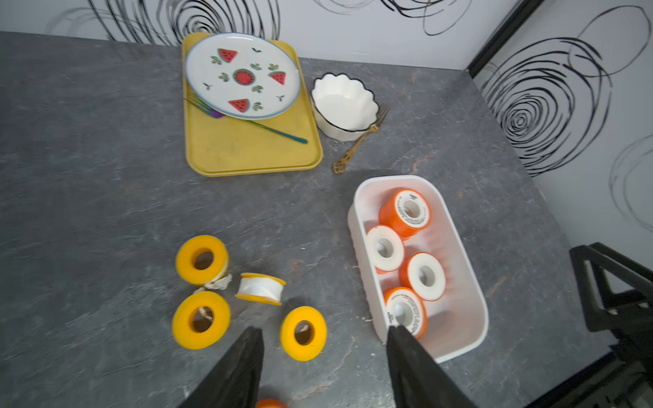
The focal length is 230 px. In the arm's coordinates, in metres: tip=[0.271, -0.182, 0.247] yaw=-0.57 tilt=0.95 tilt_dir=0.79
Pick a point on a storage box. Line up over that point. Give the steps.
Storage box: pixel (459, 279)
Where the gripper would land: (274, 328)
Error right in the picture ≈ 0.275 m
Error up in the picture ≈ 0.061 m
Picture right, in the arm's axes = (cos(yaw), sin(yaw)) = (cos(-0.57), sin(-0.57)) = (0.842, -0.540)
Picture up, in the arm's axes = (-sin(yaw), cos(yaw)) = (0.540, 0.842)
Move = error right × picture right + error up × picture up = 0.275 × (0.842, -0.540) + 0.061 × (0.540, 0.842) = (0.264, -0.097) m
Goal = tip + move = (0.271, -0.182) + (0.264, -0.097) = (0.535, -0.279) m
Length of the move = √(0.264² + (-0.097)²) = 0.281 m
Lined up before the move (within 0.02 m)? 0.281 ≥ 0.02, so no
